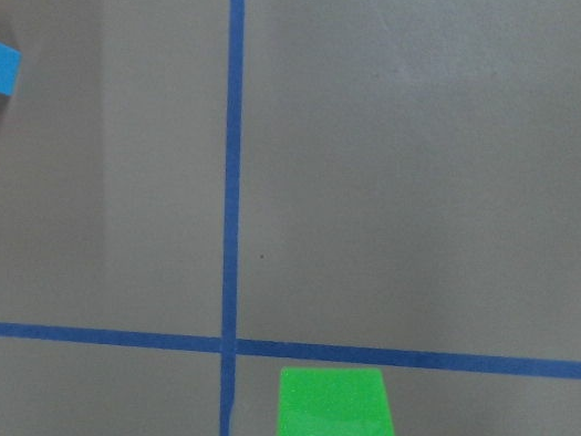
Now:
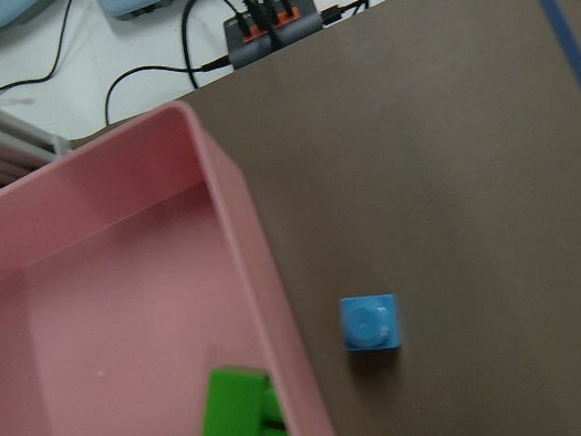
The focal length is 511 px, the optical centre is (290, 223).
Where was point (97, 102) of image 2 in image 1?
out of view
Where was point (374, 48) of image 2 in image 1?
out of view
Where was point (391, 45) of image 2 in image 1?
out of view
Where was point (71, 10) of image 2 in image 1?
out of view
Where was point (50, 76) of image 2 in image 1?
out of view
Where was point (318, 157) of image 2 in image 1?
out of view
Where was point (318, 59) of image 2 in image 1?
out of view
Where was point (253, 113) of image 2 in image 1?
out of view
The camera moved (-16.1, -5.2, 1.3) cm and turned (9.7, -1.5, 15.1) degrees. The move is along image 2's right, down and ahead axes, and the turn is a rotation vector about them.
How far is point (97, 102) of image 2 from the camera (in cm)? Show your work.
Match in image 1: out of view, so can't triangulate
Depth by eye: about 55.5 cm
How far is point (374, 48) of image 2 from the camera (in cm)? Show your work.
Match in image 1: out of view, so can't triangulate
Depth by eye: about 36.4 cm
